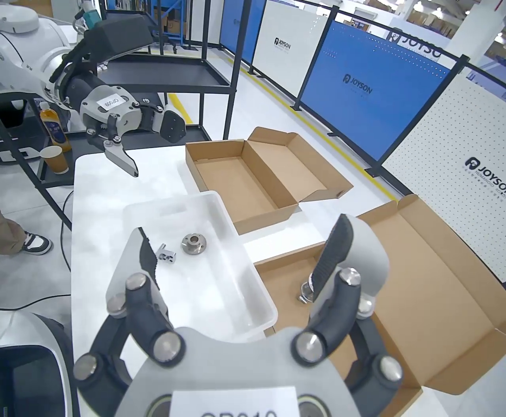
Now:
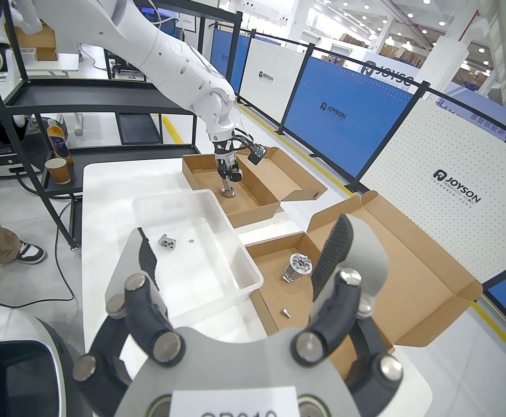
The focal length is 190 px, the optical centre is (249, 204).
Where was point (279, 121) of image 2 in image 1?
[295, 94]
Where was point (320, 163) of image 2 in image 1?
[339, 144]
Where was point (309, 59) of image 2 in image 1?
[332, 23]
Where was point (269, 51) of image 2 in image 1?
[286, 14]
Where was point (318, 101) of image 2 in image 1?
[341, 72]
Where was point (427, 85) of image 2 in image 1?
[467, 60]
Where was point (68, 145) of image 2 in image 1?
[70, 127]
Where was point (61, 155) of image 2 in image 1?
[58, 142]
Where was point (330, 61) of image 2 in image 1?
[353, 26]
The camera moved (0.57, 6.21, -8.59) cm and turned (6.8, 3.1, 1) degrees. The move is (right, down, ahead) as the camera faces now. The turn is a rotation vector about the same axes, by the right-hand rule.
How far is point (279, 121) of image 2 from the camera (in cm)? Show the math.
Match in image 1: (295, 94)
Lens distortion: small
Without the rotation = (295, 94) rotated by (-6.8, -3.1, -1) degrees = (280, 123)
Disparity in y = 123 - 121 = 2 px, too small to triangulate
Depth by eye ~ 272.0 cm
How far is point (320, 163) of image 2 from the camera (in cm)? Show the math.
Match in image 1: (339, 144)
Lens distortion: small
Without the rotation = (339, 144) rotated by (-6.8, -3.1, -1) degrees = (323, 168)
Disparity in y = 168 - 163 = 5 px, too small to triangulate
Depth by eye ~ 228.6 cm
